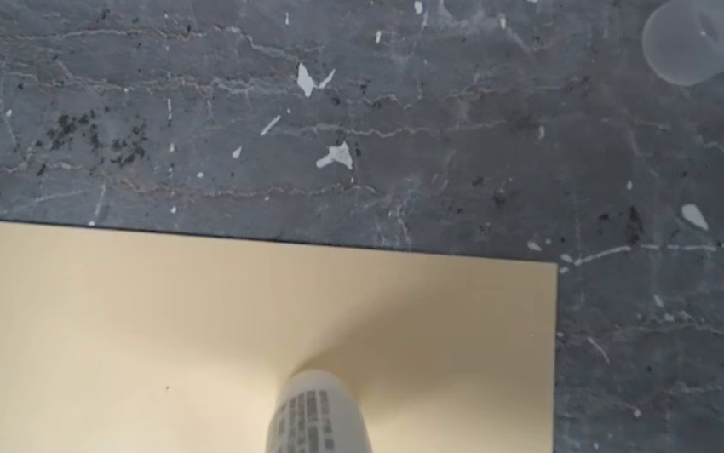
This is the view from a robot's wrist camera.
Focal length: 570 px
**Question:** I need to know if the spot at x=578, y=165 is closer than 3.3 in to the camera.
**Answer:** no

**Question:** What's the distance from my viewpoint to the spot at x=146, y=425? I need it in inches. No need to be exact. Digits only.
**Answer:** 7

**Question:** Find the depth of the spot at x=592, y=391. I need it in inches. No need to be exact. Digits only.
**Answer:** 7

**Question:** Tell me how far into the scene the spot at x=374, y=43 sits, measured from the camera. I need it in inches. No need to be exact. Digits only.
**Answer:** 7

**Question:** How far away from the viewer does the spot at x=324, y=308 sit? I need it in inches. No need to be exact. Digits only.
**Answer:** 7

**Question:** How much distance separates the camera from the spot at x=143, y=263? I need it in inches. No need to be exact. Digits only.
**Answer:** 7

